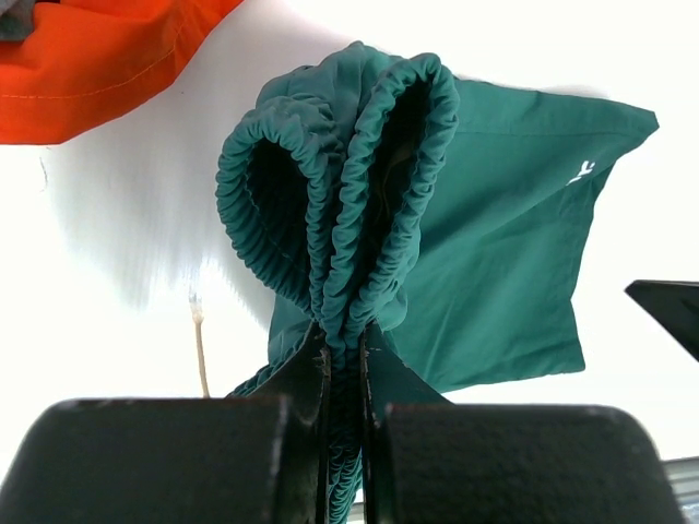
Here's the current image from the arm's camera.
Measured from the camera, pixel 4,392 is 31.4 cm away.
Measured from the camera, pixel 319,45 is 31.4 cm away.
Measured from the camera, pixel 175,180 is 31.0 cm away.
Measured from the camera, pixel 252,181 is 12.1 cm away.
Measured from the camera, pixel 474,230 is 38.3 cm away.
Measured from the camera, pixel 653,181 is 47.4 cm away.
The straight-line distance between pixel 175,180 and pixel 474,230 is 25.2 cm.
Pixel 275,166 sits 12.8 cm from the camera.
